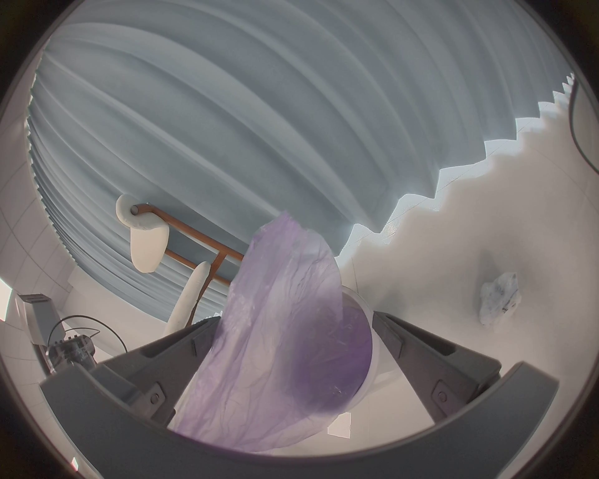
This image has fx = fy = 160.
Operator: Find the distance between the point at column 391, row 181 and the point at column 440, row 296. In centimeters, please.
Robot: 36.7 centimeters.
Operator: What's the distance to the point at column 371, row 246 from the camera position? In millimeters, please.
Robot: 499 millimeters.
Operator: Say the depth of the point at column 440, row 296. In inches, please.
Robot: 10.7 inches.
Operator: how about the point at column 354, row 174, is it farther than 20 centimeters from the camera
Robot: Yep.
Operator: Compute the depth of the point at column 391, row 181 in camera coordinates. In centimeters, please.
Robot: 46.3 centimeters.
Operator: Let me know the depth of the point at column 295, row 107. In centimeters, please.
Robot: 31.6 centimeters.
